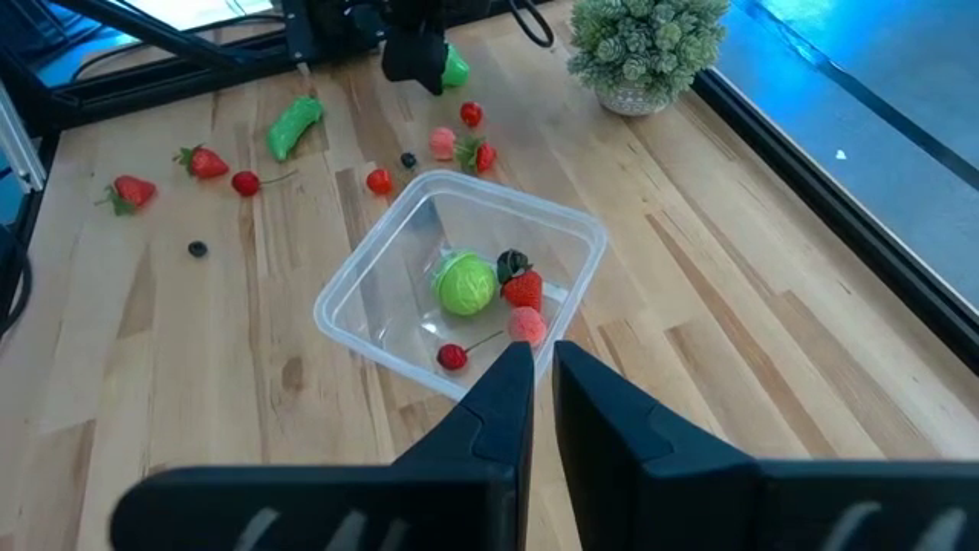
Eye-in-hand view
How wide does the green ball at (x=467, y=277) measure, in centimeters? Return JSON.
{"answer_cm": 4.8}
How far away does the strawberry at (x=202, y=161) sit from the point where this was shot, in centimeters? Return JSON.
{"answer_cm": 53.0}
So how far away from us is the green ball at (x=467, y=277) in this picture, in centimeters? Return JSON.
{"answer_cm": 38.8}
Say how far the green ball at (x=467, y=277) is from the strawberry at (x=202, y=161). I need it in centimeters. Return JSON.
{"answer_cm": 34.9}
